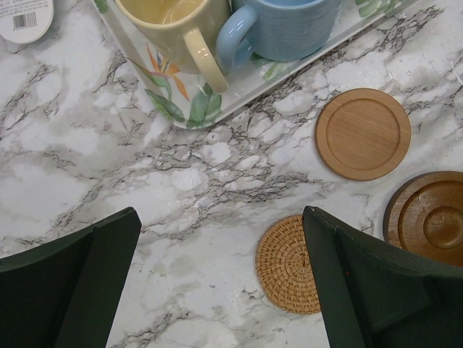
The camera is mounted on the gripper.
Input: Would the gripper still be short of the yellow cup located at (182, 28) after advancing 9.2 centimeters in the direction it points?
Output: Yep.
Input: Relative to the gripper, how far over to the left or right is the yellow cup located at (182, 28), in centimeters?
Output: 2.9 centimeters left.
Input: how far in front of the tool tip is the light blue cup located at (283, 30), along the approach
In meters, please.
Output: 0.153 meters.
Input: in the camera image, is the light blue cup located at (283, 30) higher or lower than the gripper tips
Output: Higher.
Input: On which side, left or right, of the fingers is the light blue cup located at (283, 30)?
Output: Right.
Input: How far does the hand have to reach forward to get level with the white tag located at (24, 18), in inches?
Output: 9.5 inches.
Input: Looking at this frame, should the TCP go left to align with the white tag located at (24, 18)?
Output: Yep.
